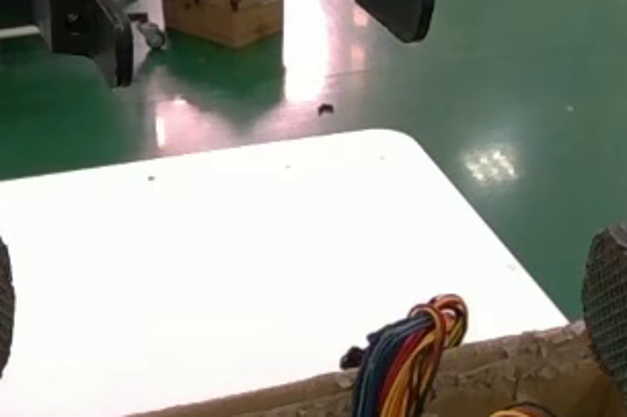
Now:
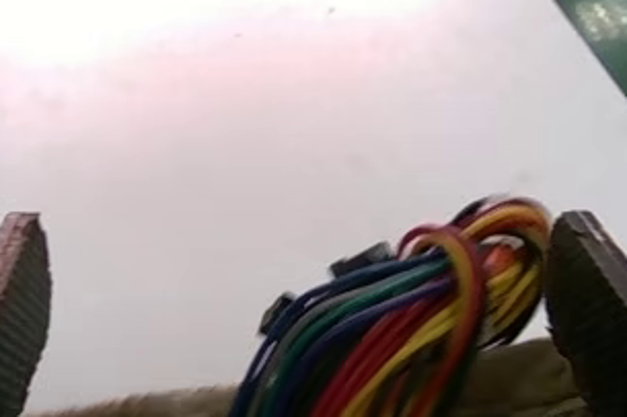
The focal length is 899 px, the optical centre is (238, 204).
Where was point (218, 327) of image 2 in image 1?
hidden
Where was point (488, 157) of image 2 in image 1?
[414, 291]
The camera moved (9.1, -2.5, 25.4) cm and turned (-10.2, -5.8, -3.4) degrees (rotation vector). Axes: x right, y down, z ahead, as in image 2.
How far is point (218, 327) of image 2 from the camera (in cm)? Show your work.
Same point in image 1: hidden, so can't triangulate
Estimated depth: about 52.5 cm
